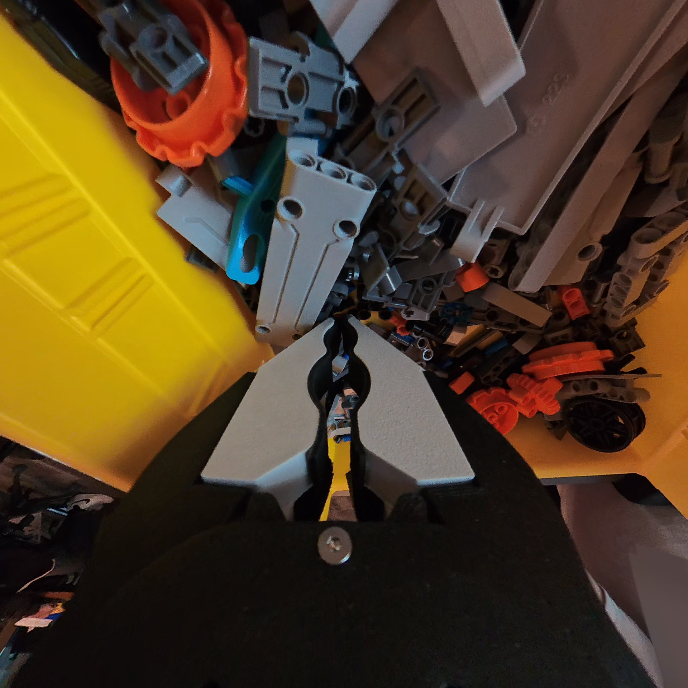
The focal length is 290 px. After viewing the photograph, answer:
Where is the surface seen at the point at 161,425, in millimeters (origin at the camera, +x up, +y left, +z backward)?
(-26, 58, -91)

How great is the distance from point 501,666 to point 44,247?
4.55 inches

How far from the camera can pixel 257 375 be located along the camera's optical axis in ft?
0.311

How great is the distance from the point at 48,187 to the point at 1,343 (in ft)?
0.126

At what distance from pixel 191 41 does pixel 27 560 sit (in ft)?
11.110

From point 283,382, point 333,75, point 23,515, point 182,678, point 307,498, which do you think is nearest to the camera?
point 182,678

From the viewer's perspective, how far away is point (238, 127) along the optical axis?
0.079 meters

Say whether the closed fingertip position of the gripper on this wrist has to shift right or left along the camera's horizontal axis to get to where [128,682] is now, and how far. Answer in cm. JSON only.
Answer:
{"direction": "left", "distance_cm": 2.7}

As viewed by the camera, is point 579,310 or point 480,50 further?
point 579,310

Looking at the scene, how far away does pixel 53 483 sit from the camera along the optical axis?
7.829ft

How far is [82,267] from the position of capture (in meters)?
0.074

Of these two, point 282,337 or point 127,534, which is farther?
point 282,337

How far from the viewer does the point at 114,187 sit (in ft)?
0.274

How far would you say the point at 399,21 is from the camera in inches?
2.46

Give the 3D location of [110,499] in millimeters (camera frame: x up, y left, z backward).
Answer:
(-1403, 2109, -2608)

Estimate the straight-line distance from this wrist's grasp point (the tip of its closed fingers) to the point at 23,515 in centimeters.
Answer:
396.5

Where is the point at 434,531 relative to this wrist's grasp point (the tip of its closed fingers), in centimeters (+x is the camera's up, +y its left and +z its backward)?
(-4.8, -1.7, 10.1)

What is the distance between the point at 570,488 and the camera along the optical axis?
38.7 centimetres

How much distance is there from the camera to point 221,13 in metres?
0.070

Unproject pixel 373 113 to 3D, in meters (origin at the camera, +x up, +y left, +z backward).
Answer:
(0.056, -0.007, -0.071)

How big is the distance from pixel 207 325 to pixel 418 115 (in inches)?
3.77

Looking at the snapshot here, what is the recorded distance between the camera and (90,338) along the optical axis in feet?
0.244

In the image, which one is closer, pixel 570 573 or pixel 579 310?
pixel 570 573

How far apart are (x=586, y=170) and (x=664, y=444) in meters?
0.161

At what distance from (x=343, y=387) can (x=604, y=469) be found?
0.533ft

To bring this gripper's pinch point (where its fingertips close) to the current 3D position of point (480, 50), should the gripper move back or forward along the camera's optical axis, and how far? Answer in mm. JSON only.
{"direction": "back", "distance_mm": 98}

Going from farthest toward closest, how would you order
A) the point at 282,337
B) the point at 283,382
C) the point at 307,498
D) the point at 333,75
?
the point at 307,498 → the point at 282,337 → the point at 283,382 → the point at 333,75
